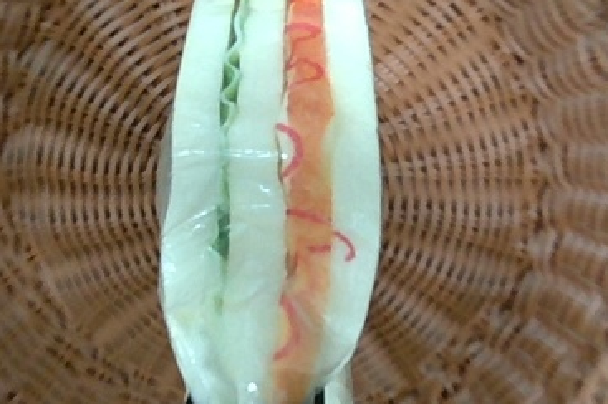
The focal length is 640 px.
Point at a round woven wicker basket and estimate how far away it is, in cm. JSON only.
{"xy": [527, 105], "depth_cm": 25.0}
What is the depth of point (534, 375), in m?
0.25
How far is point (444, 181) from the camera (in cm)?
25.5
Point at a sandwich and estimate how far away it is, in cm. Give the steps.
Pixel: (267, 219)
Endpoints: (162, 261), (377, 267)
Apparent span = √((377 - 162)² + (267 - 261)²) = 215 px
True span ≈ 4.7 cm
Depth = focal length · true span / apparent span = 640 · 4.7 / 215 = 14.0 cm
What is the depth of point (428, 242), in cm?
26.1
